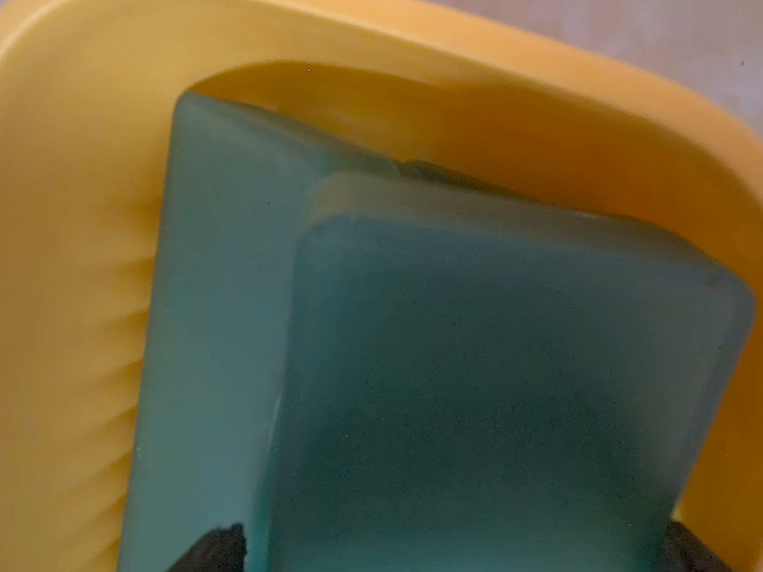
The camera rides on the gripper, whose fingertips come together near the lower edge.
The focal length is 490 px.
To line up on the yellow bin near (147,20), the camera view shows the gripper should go up.
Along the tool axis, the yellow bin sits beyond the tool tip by 4 cm.
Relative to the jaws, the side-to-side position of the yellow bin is 5 cm to the left.
